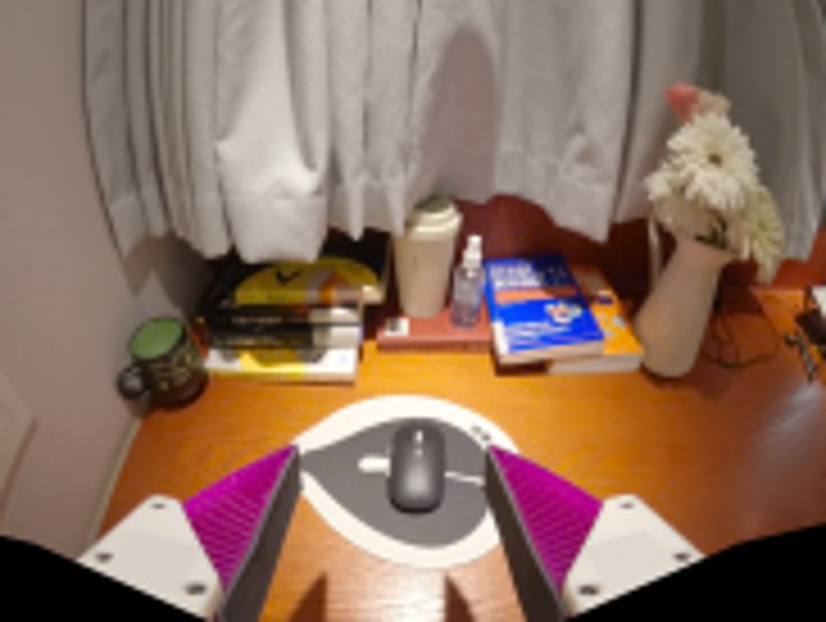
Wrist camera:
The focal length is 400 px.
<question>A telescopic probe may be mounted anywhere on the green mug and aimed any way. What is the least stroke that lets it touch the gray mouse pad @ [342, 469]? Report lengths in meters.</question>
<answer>0.167 m</answer>
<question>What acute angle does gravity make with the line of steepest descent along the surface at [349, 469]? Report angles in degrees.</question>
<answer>90 deg</answer>
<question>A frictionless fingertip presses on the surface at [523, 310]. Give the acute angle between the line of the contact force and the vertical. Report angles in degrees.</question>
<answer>7 deg</answer>
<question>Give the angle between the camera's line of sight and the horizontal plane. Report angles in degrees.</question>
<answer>40 deg</answer>
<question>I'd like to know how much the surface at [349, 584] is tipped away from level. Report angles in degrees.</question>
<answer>0 deg</answer>
